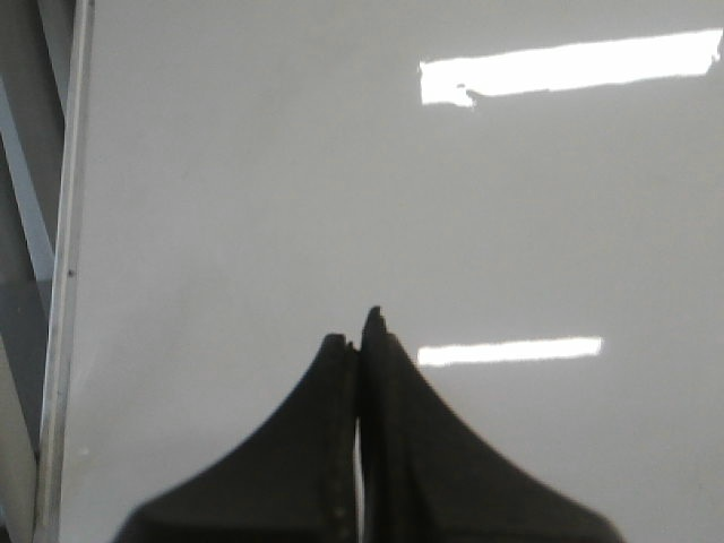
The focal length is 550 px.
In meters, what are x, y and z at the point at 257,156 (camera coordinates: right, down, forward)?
(-0.095, -0.081, 0.502)

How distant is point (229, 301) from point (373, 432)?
0.403 metres

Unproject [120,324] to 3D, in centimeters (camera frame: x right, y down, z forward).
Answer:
(-20.9, 6.7, 48.0)

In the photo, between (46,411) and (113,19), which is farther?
(113,19)

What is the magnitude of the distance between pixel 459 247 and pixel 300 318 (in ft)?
0.502

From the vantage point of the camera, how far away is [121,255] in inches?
19.34

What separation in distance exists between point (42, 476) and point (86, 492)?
0.038 m

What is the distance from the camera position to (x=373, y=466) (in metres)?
0.097

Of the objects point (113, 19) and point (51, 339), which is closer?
point (51, 339)

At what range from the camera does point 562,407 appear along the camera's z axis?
0.462m

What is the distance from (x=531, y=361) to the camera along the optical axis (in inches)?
18.54

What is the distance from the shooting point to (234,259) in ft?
1.607

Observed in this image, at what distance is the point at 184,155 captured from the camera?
1.652 ft

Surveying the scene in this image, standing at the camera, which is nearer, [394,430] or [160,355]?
[394,430]

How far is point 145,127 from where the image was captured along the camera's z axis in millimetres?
509

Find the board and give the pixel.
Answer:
(283, 170)

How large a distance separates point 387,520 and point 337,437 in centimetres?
1.3

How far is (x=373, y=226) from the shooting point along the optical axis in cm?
49.2
